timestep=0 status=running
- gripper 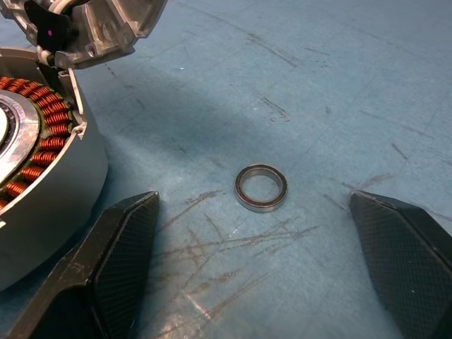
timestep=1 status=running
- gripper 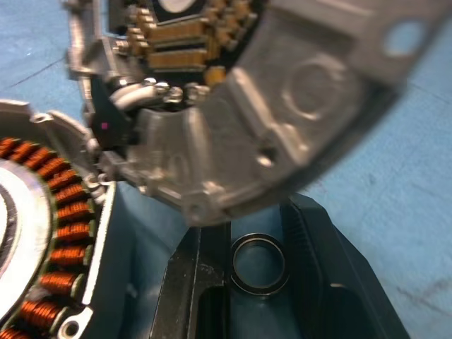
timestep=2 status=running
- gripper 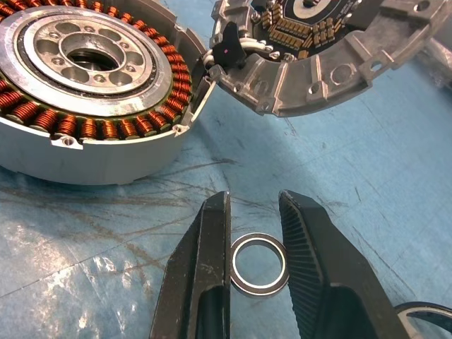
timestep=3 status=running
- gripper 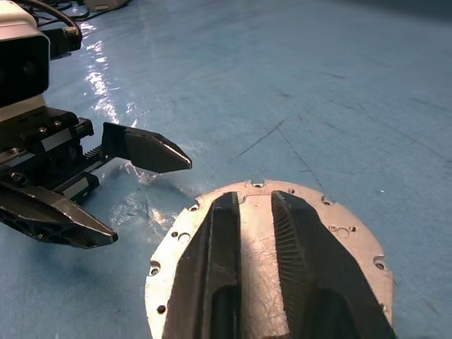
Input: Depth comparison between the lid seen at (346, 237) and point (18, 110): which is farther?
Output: Point (18, 110), I'd say.
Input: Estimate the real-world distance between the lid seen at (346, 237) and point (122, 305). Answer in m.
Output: Approximately 0.120 m.
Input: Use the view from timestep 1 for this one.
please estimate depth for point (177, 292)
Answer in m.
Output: About 0.060 m from the camera.
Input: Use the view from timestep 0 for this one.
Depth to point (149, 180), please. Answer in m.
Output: It's 0.114 m away.
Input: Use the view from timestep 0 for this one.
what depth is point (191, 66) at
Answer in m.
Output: Somewhere near 0.170 m.
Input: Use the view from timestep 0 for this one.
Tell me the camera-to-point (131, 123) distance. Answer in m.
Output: Roughly 0.135 m.
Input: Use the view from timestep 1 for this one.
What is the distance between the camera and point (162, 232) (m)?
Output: 0.098 m from the camera.
